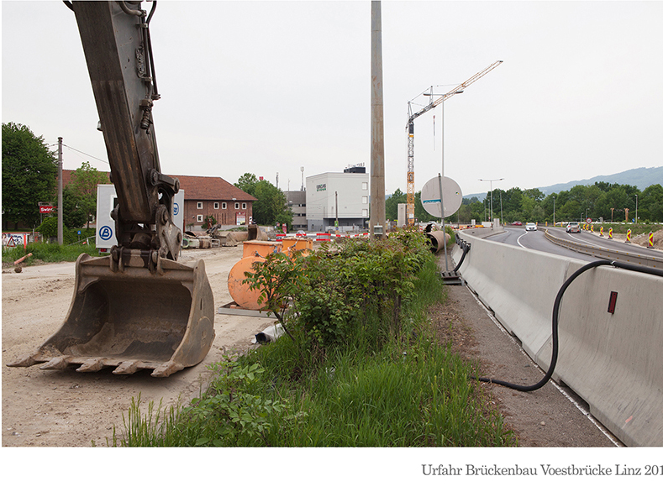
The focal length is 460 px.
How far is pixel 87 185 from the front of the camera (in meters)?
62.0

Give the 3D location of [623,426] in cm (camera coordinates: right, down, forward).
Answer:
(199, 121, 310)

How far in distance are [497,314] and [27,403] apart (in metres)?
6.17

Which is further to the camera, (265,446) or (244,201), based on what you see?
(244,201)

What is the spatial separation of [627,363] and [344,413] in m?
2.10

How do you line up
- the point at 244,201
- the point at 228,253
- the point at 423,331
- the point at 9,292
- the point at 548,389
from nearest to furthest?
the point at 548,389 < the point at 423,331 < the point at 9,292 < the point at 228,253 < the point at 244,201

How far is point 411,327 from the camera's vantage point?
227 inches

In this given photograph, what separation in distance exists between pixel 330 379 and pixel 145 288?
2.97m

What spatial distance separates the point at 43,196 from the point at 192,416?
2981 cm

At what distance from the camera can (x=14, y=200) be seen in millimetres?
20136

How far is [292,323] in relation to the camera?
5.45m

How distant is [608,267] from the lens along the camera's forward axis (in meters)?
3.81

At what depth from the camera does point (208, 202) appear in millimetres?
64023

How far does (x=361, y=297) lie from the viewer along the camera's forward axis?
547 centimetres

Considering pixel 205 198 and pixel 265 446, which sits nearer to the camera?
pixel 265 446

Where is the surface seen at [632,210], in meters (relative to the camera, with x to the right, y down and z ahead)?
(36.42, -4.62, 55.10)

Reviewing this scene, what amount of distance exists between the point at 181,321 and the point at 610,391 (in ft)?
15.5

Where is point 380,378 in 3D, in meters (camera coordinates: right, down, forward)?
(0.40, 1.05, 3.71)

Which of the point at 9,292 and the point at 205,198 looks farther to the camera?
the point at 205,198

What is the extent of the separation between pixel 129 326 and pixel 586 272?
5290mm

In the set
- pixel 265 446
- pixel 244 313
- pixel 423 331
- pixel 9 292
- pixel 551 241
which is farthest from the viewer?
pixel 551 241

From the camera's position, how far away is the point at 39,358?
489cm

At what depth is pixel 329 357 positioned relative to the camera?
16.1ft
